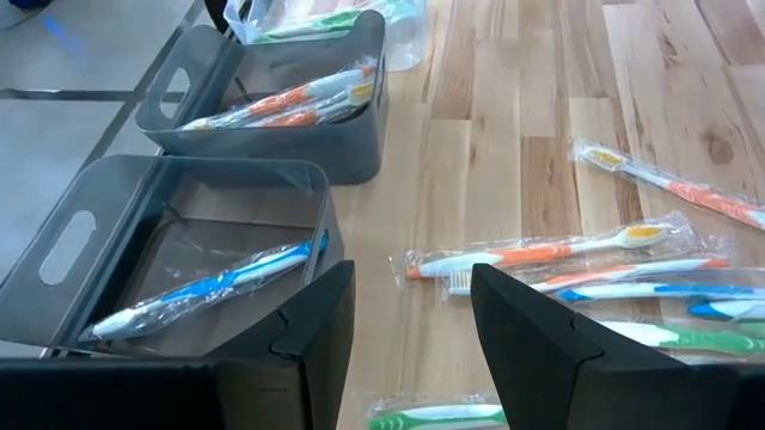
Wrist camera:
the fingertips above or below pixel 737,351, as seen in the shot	above
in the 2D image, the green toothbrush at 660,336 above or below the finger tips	below
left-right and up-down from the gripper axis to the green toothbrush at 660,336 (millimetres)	right 161, down 95
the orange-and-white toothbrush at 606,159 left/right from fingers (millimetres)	right 173
